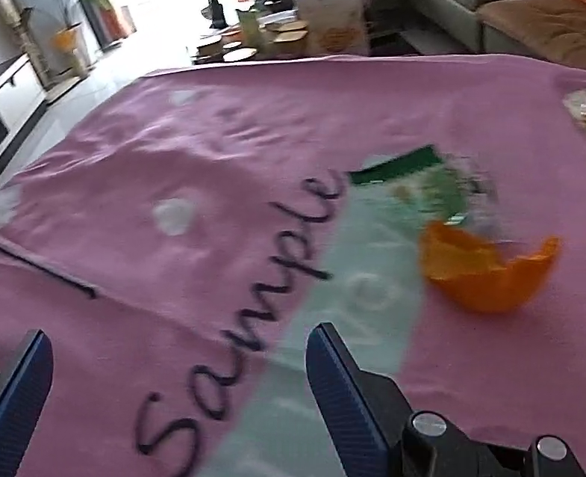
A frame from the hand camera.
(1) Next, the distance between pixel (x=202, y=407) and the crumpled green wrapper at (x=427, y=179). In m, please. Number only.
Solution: 0.134
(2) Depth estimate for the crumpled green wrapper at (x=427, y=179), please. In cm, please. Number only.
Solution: 20.0
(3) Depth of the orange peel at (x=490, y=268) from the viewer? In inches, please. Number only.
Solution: 6.4
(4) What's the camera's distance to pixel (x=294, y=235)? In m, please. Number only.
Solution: 0.224
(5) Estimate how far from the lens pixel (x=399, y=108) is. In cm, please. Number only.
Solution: 29.3
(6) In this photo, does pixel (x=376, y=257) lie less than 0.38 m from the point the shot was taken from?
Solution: yes
